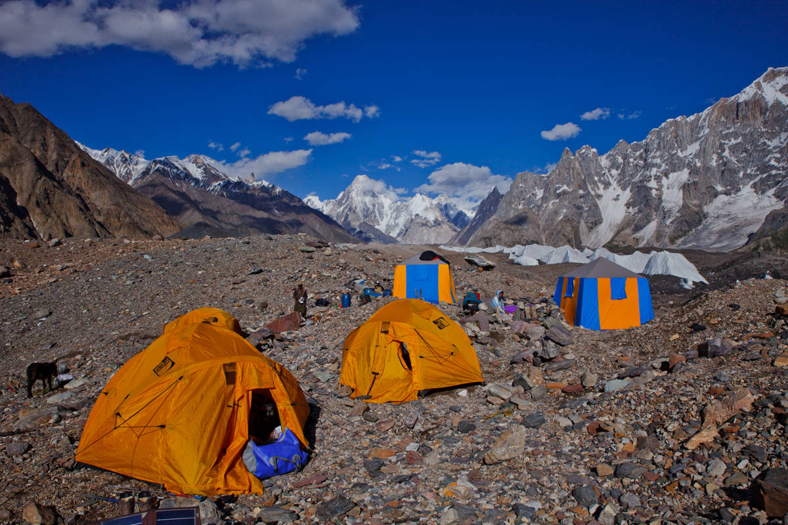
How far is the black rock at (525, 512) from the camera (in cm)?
535.2
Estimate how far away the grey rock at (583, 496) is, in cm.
539.8
